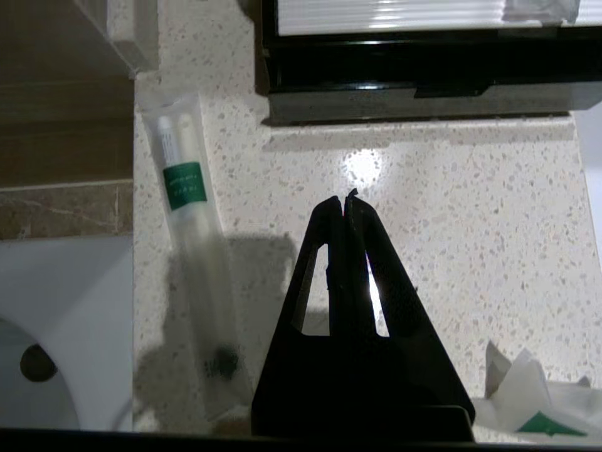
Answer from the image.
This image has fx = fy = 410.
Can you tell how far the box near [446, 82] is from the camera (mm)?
Approx. 234 millimetres
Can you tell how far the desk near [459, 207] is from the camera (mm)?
Approx. 276 millimetres
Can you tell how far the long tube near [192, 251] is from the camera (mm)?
Approx. 260 millimetres
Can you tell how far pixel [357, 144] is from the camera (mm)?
Approx. 284 millimetres
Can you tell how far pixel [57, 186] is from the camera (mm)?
Approx. 554 millimetres
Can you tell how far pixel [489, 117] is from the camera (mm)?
Approx. 285 millimetres
